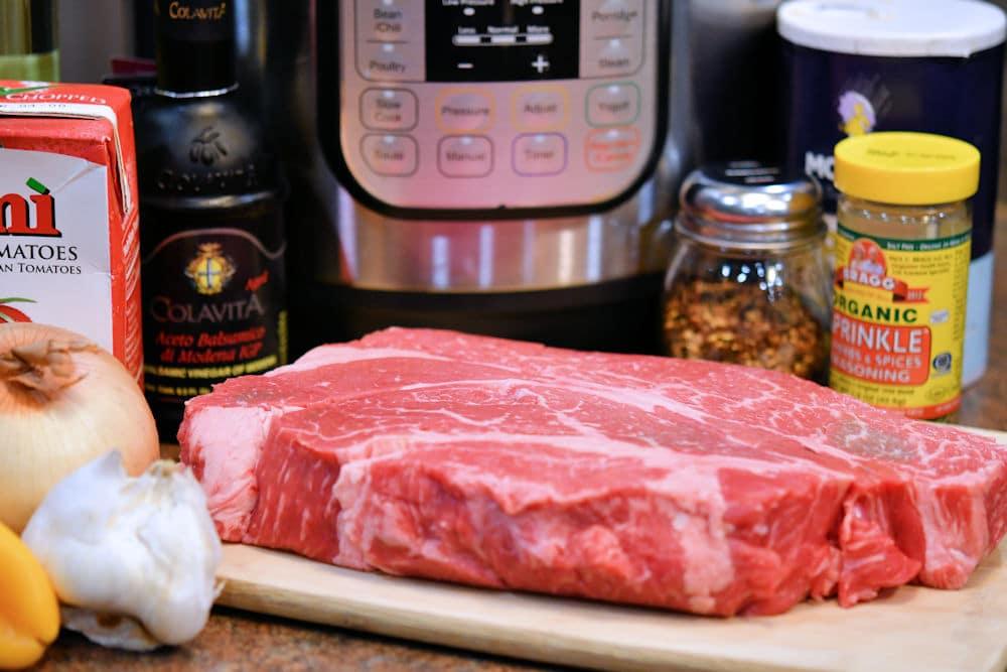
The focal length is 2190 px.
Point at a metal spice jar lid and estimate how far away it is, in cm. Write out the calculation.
Pixel: (750, 207)
Edges: (680, 202), (821, 211)
Apparent size = √((821 − 680)² + (211 − 202)²) = 141 px
True size ≈ 5.7 cm
Depth = focal length × true size / apparent size = 2190 × 5.7 / 141 = 88.5 cm
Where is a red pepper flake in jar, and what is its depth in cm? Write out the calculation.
Pixel: (748, 272)
Edges: (738, 163), (760, 367)
Apparent size = √((760 − 738)² + (367 − 163)²) = 205 px
True size ≈ 8.3 cm
Depth = focal length × true size / apparent size = 2190 × 8.3 / 205 = 88.7 cm
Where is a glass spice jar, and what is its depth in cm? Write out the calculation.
Pixel: (903, 270)
Edges: (899, 411), (905, 133)
Apparent size = √((905 − 899)² + (411 − 133)²) = 278 px
True size ≈ 10.9 cm
Depth = focal length × true size / apparent size = 2190 × 10.9 / 278 = 85.9 cm
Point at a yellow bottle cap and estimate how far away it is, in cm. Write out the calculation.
Pixel: (906, 167)
Edges: (836, 164), (978, 171)
Apparent size = √((978 − 836)² + (171 − 164)²) = 142 px
True size ≈ 5.5 cm
Depth = focal length × true size / apparent size = 2190 × 5.5 / 142 = 84.8 cm
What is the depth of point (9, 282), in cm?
80.6
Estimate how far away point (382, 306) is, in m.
0.905
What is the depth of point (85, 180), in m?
0.796
